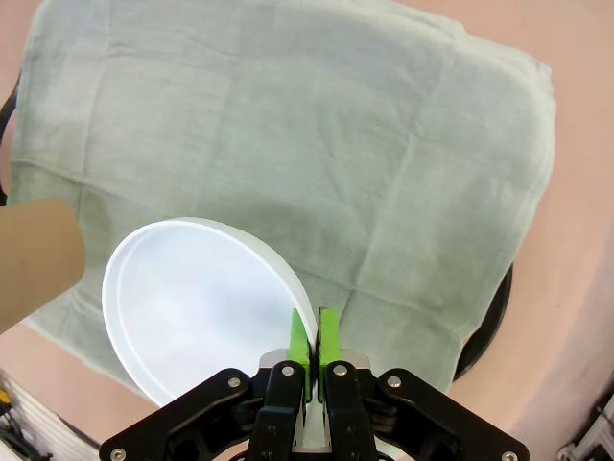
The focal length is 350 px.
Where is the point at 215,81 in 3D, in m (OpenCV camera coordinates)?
(-0.060, -0.099, 0.199)

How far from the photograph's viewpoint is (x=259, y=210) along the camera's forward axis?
215 mm

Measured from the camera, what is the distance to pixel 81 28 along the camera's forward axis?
193 mm

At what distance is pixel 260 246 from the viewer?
14.2cm

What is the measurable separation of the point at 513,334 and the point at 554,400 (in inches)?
57.90

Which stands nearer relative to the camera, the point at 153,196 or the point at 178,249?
the point at 178,249

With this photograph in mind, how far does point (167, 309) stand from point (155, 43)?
0.173m

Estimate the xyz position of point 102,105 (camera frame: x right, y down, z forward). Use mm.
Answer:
(-154, -98, 212)

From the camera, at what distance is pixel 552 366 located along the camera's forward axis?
0.219 meters

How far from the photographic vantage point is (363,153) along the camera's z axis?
0.198m

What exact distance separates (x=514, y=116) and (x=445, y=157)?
0.164ft

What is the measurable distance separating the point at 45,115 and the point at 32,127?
1.8 centimetres

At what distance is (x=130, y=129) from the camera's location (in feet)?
0.700

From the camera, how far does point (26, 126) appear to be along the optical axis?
0.215 m

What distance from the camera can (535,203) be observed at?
0.171 meters

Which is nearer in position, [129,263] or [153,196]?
[129,263]

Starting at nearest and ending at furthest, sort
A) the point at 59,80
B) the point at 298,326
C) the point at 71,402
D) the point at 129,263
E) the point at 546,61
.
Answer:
1. the point at 298,326
2. the point at 129,263
3. the point at 546,61
4. the point at 59,80
5. the point at 71,402

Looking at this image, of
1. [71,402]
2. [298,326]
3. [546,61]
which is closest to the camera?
[298,326]

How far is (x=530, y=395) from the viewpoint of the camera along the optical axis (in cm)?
22.6

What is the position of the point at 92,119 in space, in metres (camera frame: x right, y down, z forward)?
(-0.164, -0.089, 0.215)

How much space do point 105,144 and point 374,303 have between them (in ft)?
0.722

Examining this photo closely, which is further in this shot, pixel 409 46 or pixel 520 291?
pixel 520 291

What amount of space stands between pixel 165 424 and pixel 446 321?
17.4 cm
